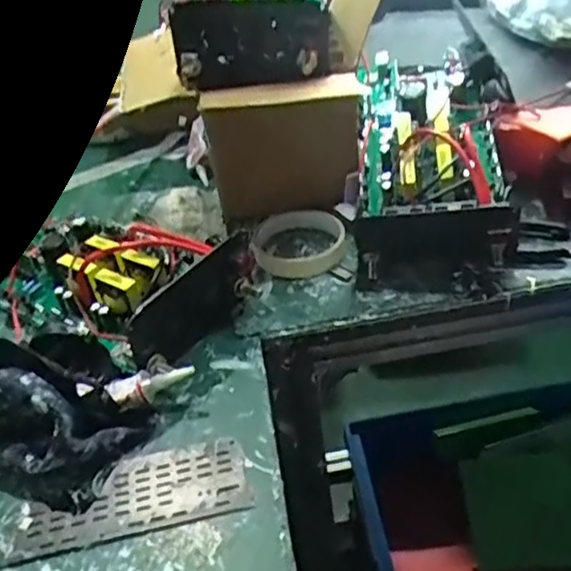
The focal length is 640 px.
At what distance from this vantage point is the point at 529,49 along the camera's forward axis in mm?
667

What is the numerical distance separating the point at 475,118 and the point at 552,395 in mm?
574

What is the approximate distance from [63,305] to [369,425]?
2.022ft

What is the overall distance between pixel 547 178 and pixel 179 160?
0.41 meters

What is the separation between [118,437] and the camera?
43.3 centimetres

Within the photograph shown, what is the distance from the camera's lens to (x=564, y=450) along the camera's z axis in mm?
955

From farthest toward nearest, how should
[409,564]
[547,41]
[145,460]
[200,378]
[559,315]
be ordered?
[409,564] > [547,41] > [559,315] > [200,378] > [145,460]

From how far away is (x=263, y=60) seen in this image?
1.797 feet

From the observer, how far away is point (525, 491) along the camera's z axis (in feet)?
3.15

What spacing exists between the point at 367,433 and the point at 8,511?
0.69m

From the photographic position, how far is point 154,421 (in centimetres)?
46.0

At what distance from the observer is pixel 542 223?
1.870ft

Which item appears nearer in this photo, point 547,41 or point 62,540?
point 62,540

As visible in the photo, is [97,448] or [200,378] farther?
[200,378]

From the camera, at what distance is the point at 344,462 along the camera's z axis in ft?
3.49

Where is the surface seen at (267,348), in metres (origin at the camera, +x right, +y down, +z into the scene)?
(-0.015, 0.051, 0.527)

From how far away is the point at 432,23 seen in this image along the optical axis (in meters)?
0.69

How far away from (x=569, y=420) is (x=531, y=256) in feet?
1.69

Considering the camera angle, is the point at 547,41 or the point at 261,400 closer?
the point at 261,400

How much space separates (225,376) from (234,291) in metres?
0.08

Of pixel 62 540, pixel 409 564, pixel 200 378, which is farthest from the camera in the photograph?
pixel 409 564

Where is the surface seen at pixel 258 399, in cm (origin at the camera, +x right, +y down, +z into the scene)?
(-2.0, 8.2, 46.4)

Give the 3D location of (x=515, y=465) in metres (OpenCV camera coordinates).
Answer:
(0.349, 0.272, 0.968)
